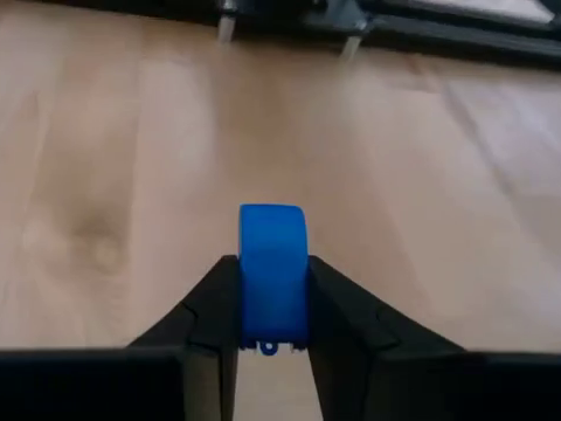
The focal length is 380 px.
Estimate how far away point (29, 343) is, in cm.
13.5
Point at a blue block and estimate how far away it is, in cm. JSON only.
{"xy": [271, 222], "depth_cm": 9.9}
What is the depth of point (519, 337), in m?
0.177
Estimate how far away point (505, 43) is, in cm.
36.0
